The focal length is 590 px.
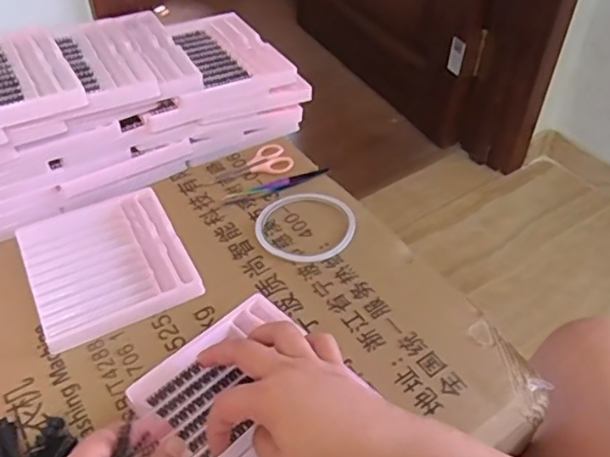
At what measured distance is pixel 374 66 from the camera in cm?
177.6

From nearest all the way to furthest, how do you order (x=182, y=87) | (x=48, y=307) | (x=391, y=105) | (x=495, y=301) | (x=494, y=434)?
1. (x=494, y=434)
2. (x=48, y=307)
3. (x=182, y=87)
4. (x=495, y=301)
5. (x=391, y=105)

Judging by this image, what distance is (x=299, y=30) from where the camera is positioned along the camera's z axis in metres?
2.045

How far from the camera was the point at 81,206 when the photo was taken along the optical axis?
0.599 meters

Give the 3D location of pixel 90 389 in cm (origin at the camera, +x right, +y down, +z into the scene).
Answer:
(-16.5, 12.4, 45.6)

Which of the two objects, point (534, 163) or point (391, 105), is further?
point (391, 105)

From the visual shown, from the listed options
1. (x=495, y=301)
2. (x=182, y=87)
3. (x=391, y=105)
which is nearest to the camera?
(x=182, y=87)

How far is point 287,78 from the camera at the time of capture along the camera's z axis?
0.626 meters

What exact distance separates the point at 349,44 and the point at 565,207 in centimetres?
83.4

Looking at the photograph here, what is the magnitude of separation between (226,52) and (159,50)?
0.247ft

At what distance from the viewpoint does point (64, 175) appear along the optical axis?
0.563 m

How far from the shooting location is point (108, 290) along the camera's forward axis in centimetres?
51.6

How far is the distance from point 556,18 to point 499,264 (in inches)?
21.11

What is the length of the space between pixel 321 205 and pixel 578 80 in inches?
42.00

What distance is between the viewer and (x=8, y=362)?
472 mm

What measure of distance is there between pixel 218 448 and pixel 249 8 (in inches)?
84.62

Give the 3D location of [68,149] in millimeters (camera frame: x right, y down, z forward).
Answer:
(-219, -73, 549)

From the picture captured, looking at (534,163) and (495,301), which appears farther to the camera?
(534,163)

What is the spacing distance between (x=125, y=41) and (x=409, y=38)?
115.1cm

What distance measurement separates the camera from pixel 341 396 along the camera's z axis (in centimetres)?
36.3

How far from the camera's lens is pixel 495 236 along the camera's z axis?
128.9 centimetres

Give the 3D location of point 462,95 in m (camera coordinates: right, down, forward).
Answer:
(0.391, -0.330, 1.465)
